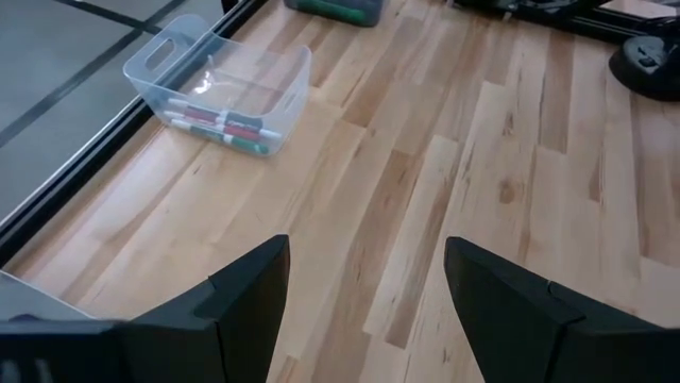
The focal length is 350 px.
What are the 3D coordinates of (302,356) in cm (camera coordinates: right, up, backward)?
(-3.8, -15.2, -32.3)

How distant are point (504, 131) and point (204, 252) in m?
0.426

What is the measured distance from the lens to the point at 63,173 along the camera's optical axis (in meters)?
0.393

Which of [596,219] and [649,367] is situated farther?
[596,219]

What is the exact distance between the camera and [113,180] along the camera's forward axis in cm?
41.1

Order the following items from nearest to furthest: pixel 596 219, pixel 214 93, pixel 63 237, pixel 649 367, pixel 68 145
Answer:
pixel 649 367 → pixel 63 237 → pixel 596 219 → pixel 214 93 → pixel 68 145

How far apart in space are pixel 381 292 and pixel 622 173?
374 mm

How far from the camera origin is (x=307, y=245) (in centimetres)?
38.2

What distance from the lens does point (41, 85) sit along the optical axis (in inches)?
67.12

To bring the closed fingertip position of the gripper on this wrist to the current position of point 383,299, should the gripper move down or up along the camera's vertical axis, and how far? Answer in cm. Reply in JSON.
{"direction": "down", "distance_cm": 8.9}

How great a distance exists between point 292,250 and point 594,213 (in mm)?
372

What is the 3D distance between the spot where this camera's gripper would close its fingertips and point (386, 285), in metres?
0.267

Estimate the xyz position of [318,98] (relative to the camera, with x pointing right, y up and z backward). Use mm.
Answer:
(-35, 141, -503)

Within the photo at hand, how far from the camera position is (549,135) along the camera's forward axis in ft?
1.605

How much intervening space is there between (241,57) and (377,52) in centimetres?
22.0

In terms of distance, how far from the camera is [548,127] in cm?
49.8

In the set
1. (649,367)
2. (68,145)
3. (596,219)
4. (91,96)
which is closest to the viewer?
(649,367)

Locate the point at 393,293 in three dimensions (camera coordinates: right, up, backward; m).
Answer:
(0.054, -0.102, -0.359)

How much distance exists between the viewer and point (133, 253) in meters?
0.366

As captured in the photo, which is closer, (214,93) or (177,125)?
(177,125)

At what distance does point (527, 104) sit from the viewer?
520mm

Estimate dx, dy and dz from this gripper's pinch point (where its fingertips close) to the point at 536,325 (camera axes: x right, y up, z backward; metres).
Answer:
(0.027, -0.006, 0.044)

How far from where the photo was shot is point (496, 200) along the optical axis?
42.6 centimetres

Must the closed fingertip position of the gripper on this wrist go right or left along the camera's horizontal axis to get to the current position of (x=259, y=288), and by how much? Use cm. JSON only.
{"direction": "left", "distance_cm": 2.8}

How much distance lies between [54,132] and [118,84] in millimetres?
373

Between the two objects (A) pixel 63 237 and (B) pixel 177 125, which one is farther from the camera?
(B) pixel 177 125

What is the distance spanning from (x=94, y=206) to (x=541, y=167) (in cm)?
55.8
